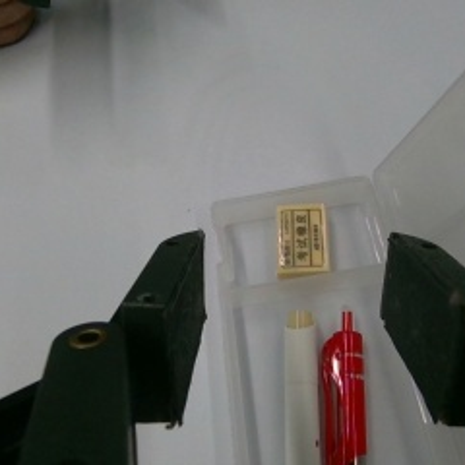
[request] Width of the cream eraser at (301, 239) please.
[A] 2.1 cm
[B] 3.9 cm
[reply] A
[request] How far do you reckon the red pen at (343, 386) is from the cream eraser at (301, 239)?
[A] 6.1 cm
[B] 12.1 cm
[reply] A
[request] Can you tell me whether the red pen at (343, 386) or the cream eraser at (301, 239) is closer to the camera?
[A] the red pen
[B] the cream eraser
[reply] A
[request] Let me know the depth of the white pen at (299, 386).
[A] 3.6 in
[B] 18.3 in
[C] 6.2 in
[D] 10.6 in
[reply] C
